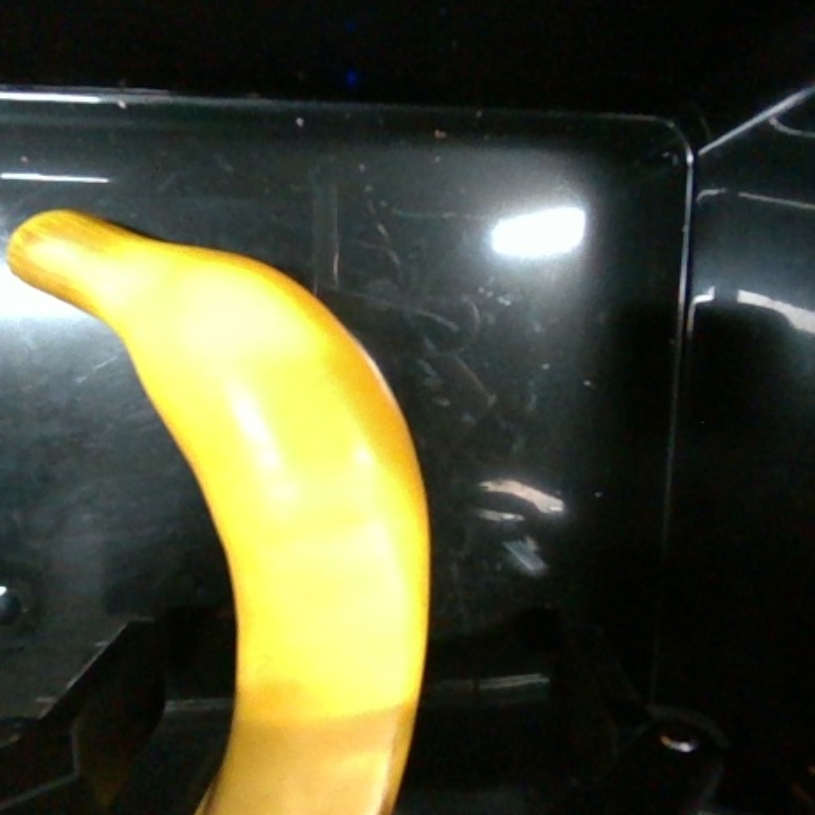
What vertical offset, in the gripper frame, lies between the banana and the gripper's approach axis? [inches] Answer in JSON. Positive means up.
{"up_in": 2.6}

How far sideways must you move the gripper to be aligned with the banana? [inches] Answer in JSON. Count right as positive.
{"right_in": -0.4}

